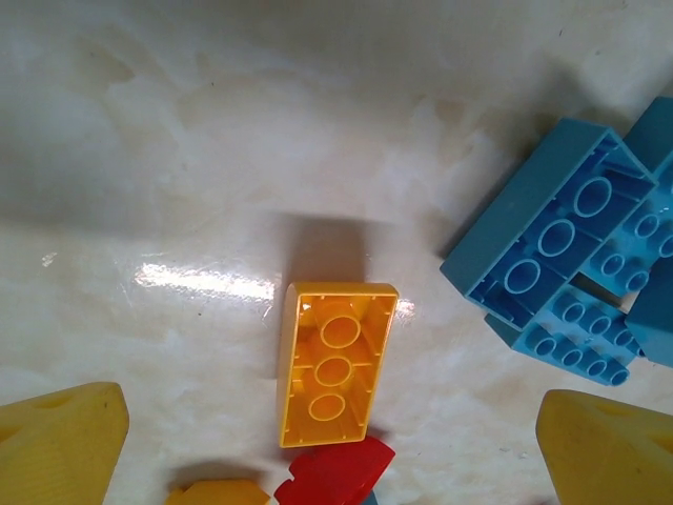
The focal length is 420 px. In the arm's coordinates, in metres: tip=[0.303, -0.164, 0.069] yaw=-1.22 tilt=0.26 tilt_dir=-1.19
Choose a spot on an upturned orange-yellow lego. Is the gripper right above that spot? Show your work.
Upturned orange-yellow lego: pixel (334, 363)
Spot straight below the gripper: (299, 313)
Gap right in the image ≈ 0.011 m
Gap up in the image ≈ -0.021 m
Image right, in the arm's axes = (cos(yaw), sin(yaw)) = (cos(-1.22), sin(-1.22)) = (0.344, -0.939)
Image up, in the arm's axes = (-sin(yaw), cos(yaw)) = (0.939, 0.344)
Move = gap right × image right + gap up × image up = 0.011 × (0.344, -0.939) + (-0.021) × (0.939, 0.344) = (-0.016, -0.018) m
New position = tip + move = (0.303, -0.164) + (-0.016, -0.018) = (0.287, -0.182) m
Distance to move = √((-0.016)² + (-0.018)²) = 0.024 m
Lined up (within 0.02 m)? 0.024 ≥ 0.02, so no
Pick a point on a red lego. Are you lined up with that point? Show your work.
Red lego: pixel (337, 473)
Spot straight below the gripper: (299, 313)
Gap right in the image ≈ 0.012 m
Gap up in the image ≈ -0.075 m
Image right, in the arm's axes = (cos(yaw), sin(yaw)) = (cos(-1.22), sin(-1.22)) = (0.344, -0.939)
Image up, in the arm's axes = (-sin(yaw), cos(yaw)) = (0.939, 0.344)
Move = gap right × image right + gap up × image up = 0.012 × (0.344, -0.939) + (-0.075) × (0.939, 0.344) = (-0.066, -0.037) m
New position = tip + move = (0.303, -0.164) + (-0.066, -0.037) = (0.237, -0.201) m
Distance to move = √((-0.066)² + (-0.037)²) = 0.076 m
Lined up (within 0.02 m)? 0.076 ≥ 0.02, so no
